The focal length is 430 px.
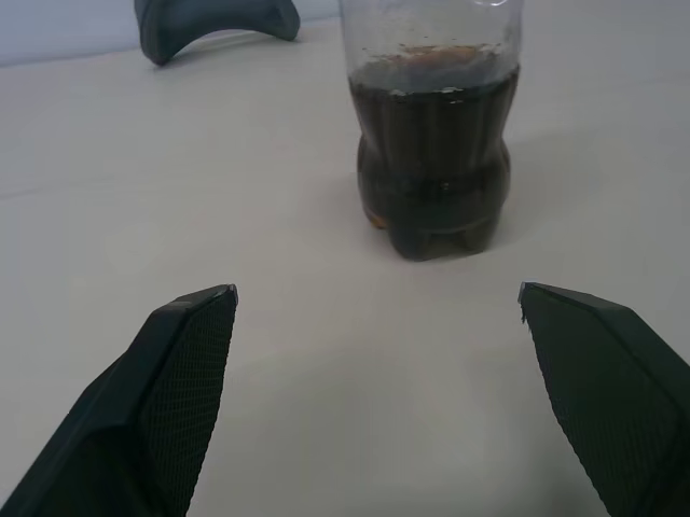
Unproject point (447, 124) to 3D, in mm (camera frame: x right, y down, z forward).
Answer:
(36, -47, 148)

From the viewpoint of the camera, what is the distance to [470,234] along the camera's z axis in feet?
0.594

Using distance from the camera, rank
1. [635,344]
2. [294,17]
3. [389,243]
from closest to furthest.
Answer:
[635,344] < [389,243] < [294,17]

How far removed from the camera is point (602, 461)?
72mm

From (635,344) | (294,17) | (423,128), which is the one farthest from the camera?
(294,17)

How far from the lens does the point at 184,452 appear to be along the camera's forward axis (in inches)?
2.72

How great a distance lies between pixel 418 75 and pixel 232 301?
10.0 cm

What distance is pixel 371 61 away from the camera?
0.151 metres

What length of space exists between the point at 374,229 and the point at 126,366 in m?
0.158

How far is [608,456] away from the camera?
0.070 meters

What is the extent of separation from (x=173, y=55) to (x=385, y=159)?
467 millimetres

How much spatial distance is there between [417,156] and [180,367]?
0.390 feet

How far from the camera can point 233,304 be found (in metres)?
0.100

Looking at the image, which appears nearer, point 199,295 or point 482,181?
point 199,295

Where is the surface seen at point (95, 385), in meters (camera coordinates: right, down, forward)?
(-0.036, 0.018, 0.062)

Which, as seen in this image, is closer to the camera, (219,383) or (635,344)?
(635,344)

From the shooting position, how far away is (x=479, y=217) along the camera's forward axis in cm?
17.4

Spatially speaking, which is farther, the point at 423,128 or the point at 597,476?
the point at 423,128

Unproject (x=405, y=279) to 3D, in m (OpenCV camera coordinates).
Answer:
(0.026, 0.008, 0.181)

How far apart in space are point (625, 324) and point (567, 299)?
0.014 metres

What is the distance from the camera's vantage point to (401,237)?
0.600 ft

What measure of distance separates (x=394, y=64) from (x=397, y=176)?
1.60 inches

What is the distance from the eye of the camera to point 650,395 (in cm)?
6.1
